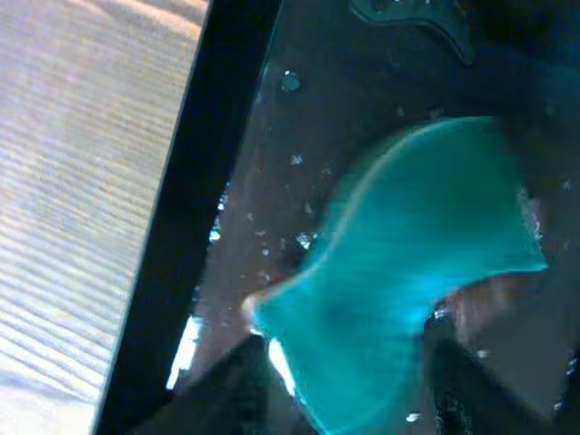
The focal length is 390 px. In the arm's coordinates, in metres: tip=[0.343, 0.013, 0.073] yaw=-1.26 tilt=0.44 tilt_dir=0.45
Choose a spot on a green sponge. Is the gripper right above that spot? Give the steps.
Green sponge: pixel (425, 231)
Spot straight below the gripper: (359, 290)
Gap right in the picture ≈ 0.021 m
Gap up in the picture ≈ 0.030 m
Picture right, in the arm's axes = (cos(yaw), sin(yaw)) = (cos(-1.26), sin(-1.26)) = (0.306, -0.952)
Picture up, in the arm's axes = (-sin(yaw), cos(yaw)) = (0.952, 0.306)
Move = gap right × picture right + gap up × picture up = 0.021 × (0.306, -0.952) + 0.030 × (0.952, 0.306) = (0.035, -0.011) m
New position = tip + move = (0.343, 0.013) + (0.035, -0.011) = (0.378, 0.002) m
Distance to move = √(0.035² + (-0.011)²) = 0.037 m
Lined up (within 0.02 m)? 0.037 ≥ 0.02, so no
